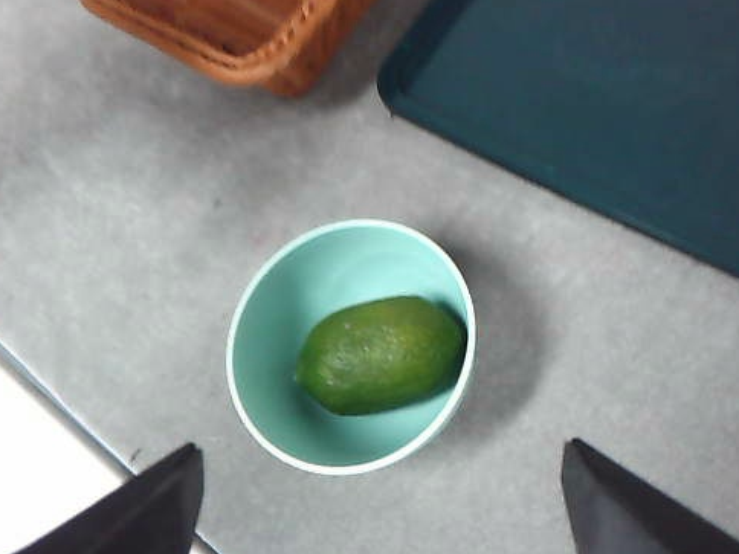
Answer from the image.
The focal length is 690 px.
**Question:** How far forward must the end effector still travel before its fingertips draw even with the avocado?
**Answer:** 17.5 cm

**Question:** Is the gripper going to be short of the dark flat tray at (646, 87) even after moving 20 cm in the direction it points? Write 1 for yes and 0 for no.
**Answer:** 1

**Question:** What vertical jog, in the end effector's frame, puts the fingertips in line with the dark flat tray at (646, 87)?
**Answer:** up 4.4 cm

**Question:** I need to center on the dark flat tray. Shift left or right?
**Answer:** right

